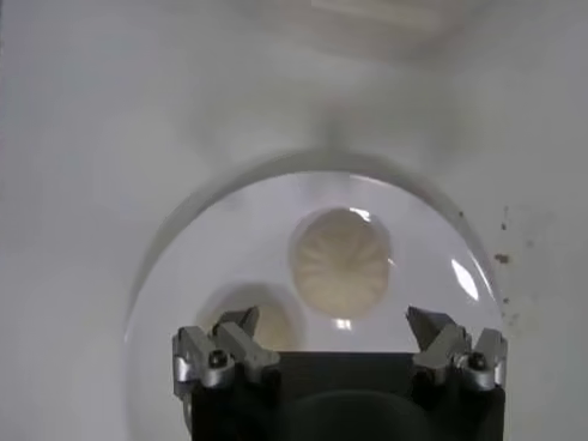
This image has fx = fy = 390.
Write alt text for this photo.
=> A robot gripper reaches over a white plate holding two pale, round bun-like items on a light tabletop.
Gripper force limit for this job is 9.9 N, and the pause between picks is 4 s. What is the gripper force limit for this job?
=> 9.9 N
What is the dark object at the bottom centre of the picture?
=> It is a black gripper with metallic grey parts at its two sides.
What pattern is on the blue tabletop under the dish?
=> The tabletop isn't blue; it is a plain whitish-grey surface with some brown specks on the right.
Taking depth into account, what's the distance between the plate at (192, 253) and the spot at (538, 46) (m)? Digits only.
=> 0.371
